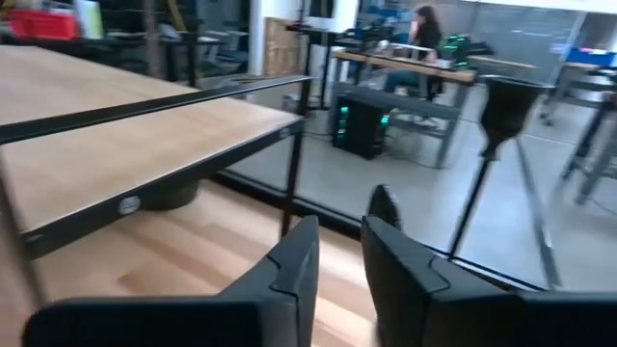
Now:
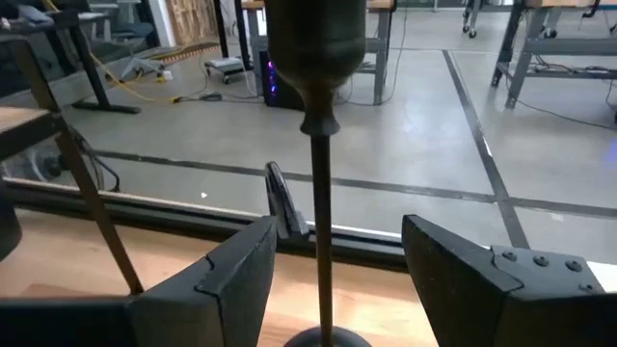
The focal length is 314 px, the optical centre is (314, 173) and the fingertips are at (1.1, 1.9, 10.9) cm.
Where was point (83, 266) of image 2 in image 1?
[225, 213]
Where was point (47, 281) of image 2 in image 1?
[216, 222]
